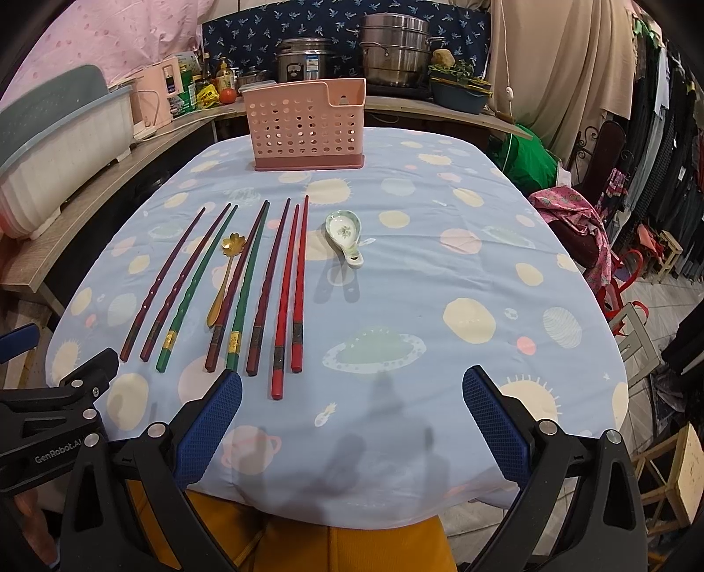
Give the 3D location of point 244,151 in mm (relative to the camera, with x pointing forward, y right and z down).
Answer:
(491, -233, -308)

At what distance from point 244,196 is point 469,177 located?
359mm

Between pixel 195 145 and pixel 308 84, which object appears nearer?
pixel 308 84

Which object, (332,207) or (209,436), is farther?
(332,207)

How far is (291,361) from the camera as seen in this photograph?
0.188 metres

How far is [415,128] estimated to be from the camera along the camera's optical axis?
0.836 meters

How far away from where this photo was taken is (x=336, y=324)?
21.4cm

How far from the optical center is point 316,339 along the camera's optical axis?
0.205 metres

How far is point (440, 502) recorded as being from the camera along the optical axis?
0.132 metres

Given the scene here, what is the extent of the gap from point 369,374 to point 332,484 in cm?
8.1

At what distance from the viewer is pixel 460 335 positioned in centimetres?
20.7

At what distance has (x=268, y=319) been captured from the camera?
0.216 m

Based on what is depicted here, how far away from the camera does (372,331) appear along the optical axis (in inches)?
8.30

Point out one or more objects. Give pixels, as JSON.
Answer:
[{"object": "rice cooker", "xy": [306, 60]}]

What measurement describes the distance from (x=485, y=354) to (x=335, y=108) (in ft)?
1.208

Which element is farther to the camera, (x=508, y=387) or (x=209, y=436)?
(x=508, y=387)

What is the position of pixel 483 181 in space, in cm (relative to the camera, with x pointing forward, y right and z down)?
(39.6, 21.9, -19.3)

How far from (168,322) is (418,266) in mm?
246
